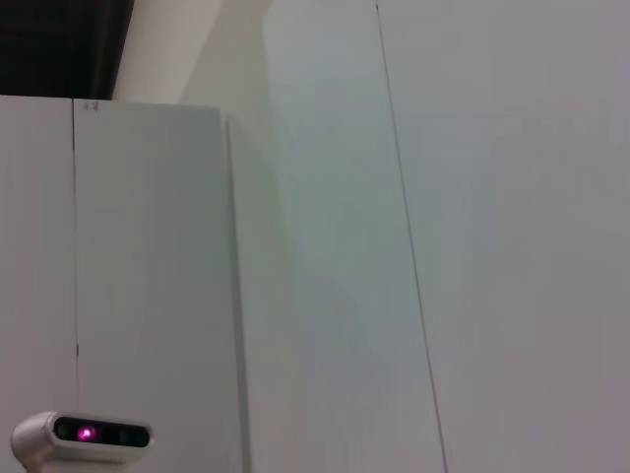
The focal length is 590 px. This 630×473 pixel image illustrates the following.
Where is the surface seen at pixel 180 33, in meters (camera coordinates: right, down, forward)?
(-0.452, -0.661, 1.928)

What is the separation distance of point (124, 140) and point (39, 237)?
31.0 cm

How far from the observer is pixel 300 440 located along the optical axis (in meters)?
1.159

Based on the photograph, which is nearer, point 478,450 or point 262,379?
point 478,450

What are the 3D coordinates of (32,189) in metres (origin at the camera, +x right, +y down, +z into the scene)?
(-0.678, -0.115, 1.413)

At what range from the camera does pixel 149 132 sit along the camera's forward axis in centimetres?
152.3

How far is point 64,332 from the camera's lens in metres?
1.387

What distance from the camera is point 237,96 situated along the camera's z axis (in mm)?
1438

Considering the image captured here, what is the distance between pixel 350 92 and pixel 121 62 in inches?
91.68

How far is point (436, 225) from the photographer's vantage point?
747 millimetres

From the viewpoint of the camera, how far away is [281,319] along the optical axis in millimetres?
1231

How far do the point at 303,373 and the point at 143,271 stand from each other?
54.9 cm

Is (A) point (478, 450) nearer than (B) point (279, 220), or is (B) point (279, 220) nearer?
(A) point (478, 450)

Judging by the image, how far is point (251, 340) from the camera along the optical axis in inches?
55.84

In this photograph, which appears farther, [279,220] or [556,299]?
[279,220]

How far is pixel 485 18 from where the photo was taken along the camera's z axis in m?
0.660

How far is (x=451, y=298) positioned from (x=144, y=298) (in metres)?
0.938

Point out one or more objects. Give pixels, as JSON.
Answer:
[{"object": "pink light", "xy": [84, 434]}]
